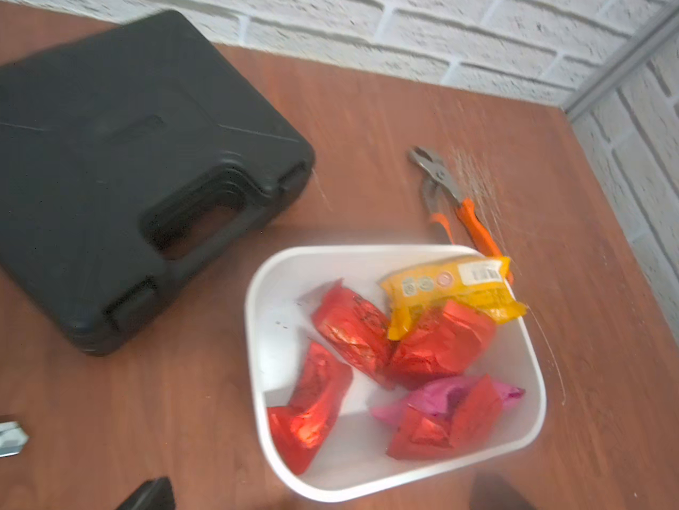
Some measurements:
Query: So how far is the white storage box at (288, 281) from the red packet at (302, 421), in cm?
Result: Roughly 10.2 centimetres.
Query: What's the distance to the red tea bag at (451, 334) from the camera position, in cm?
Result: It's roughly 29.4 centimetres from the lens.
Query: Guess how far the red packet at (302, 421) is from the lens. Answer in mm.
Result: 256 millimetres or so.
